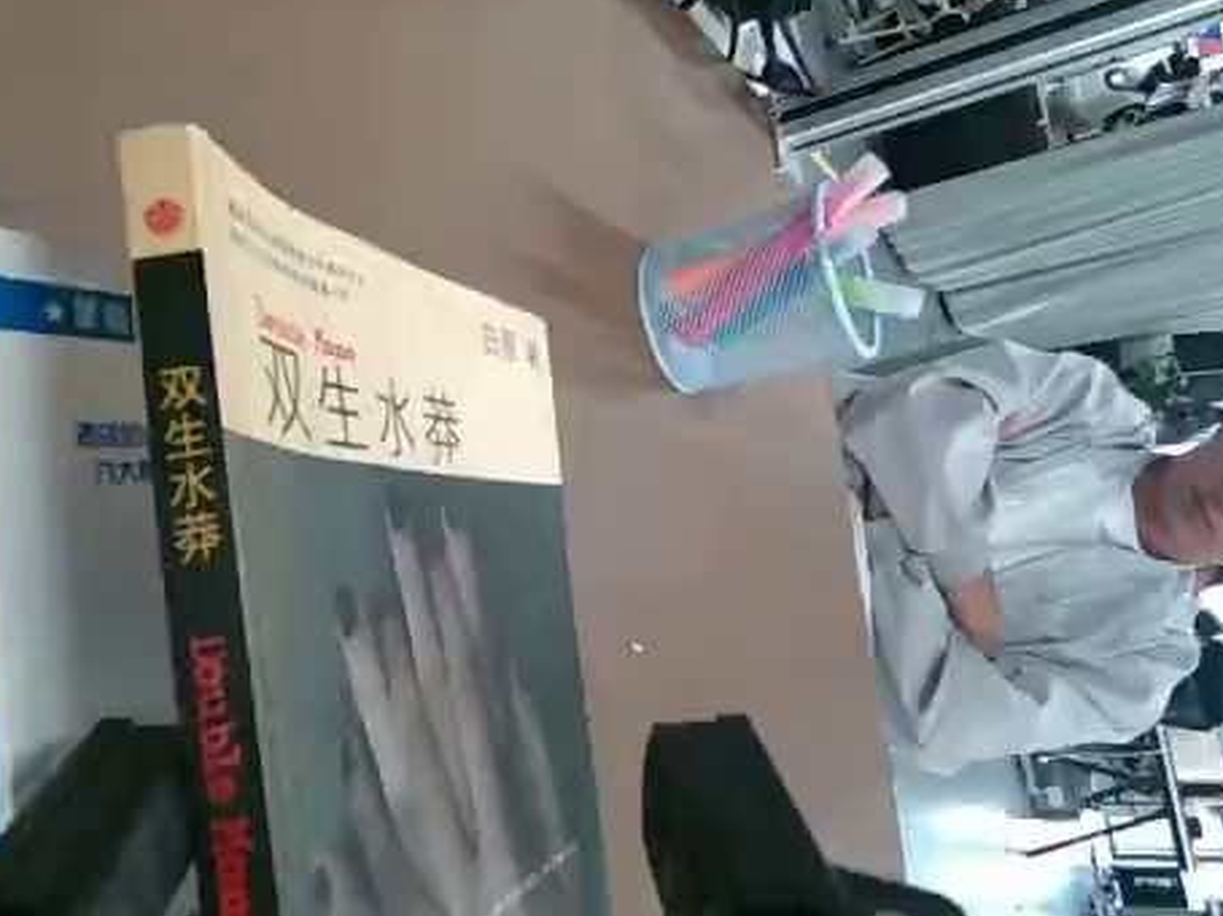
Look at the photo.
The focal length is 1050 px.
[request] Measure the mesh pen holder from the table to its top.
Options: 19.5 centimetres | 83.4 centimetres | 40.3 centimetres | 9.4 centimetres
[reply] 9.4 centimetres
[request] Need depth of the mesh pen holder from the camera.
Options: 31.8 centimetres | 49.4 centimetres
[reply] 49.4 centimetres
